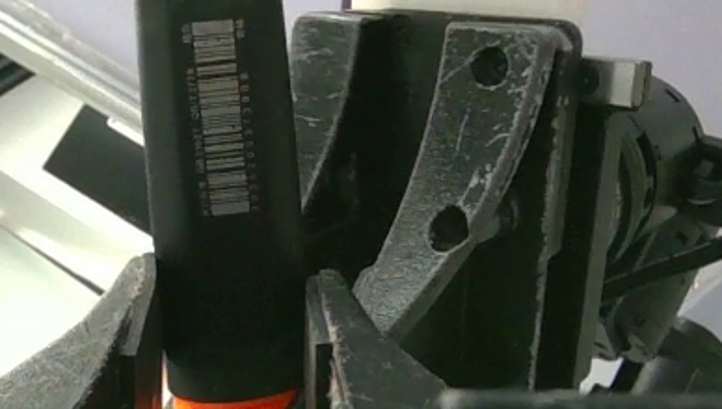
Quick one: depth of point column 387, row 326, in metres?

about 0.154 m

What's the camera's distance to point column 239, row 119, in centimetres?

about 13.2 cm

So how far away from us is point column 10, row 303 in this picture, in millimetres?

about 3924 mm

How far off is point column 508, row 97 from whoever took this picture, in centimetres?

about 16.0 cm

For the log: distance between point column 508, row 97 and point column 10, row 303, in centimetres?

about 420.5 cm

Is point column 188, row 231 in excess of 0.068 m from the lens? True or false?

true

